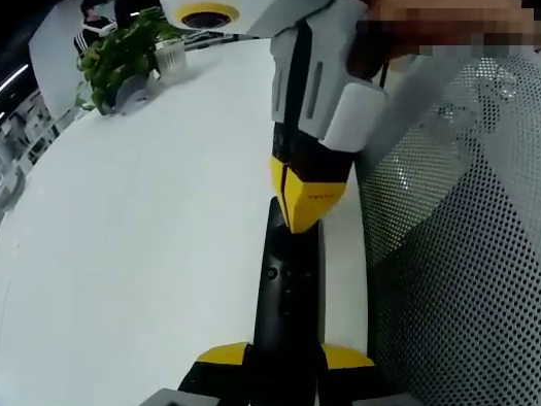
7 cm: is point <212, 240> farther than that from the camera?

Yes

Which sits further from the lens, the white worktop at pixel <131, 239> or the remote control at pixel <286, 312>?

The white worktop

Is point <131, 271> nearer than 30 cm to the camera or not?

Yes

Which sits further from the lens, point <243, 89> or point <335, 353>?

Point <243, 89>

